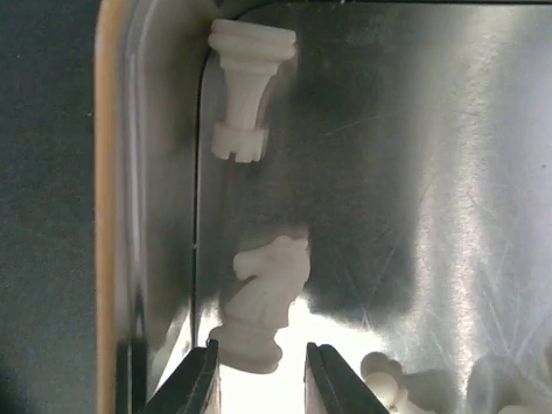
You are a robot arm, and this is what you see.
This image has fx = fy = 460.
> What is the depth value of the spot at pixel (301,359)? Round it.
Around 11 cm
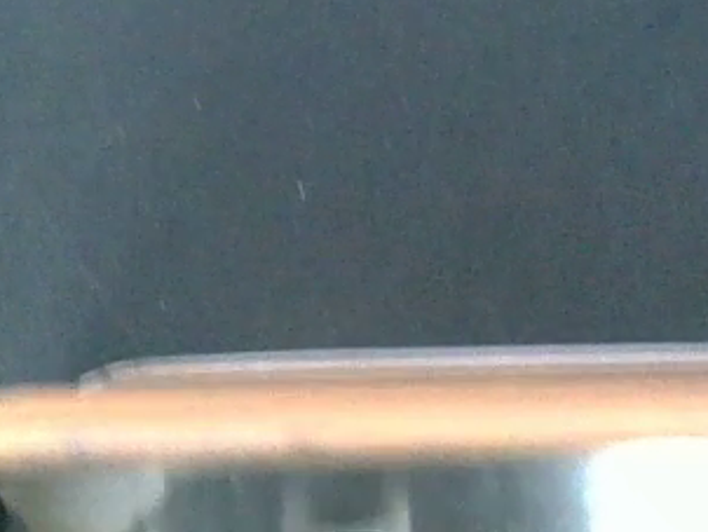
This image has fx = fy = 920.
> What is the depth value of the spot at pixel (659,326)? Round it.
Around 11 cm
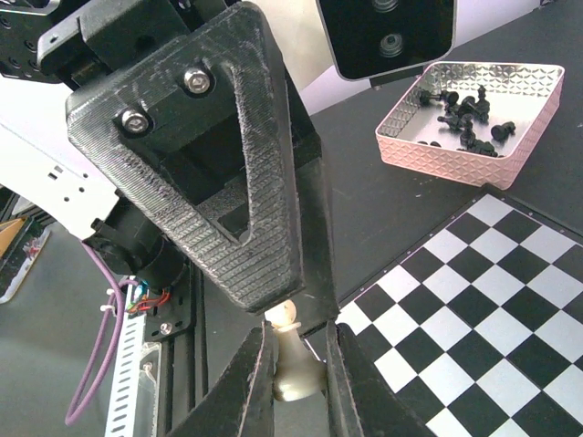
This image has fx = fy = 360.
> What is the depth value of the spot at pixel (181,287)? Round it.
Around 49 cm
